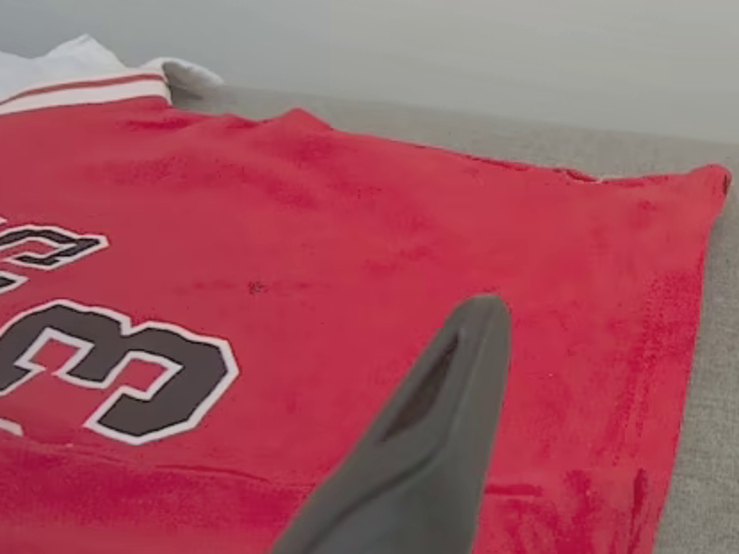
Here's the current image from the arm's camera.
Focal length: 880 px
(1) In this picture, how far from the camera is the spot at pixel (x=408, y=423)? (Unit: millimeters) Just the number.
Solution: 92
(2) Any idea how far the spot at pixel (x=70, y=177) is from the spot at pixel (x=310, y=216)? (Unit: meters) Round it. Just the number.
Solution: 0.11
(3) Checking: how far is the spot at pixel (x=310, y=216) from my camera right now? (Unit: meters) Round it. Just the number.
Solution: 0.38
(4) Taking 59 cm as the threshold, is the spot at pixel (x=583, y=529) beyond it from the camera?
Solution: Nope.
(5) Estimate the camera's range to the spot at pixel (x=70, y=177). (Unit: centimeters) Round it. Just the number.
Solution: 42
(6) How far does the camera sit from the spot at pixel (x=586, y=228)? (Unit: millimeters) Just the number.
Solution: 348
